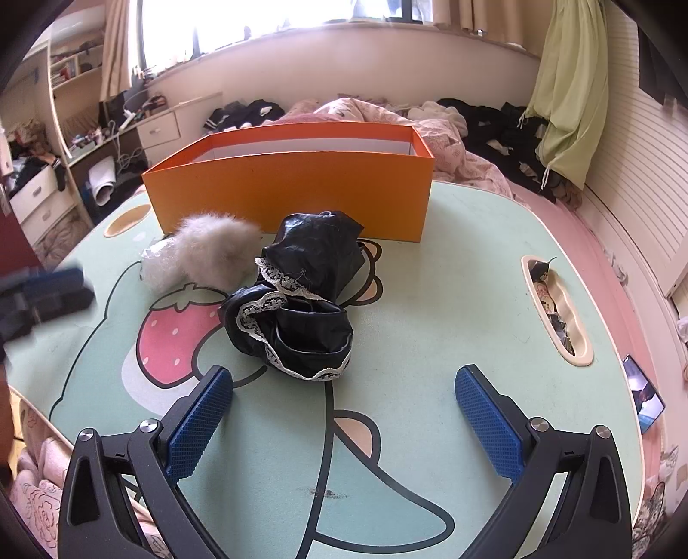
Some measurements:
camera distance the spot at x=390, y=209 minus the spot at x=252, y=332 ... 8 cm
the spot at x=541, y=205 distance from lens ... 60 cm
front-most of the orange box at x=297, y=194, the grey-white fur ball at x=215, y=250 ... the grey-white fur ball
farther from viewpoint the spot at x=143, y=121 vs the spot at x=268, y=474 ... the spot at x=143, y=121
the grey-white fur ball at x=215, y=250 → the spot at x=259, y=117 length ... 143 cm
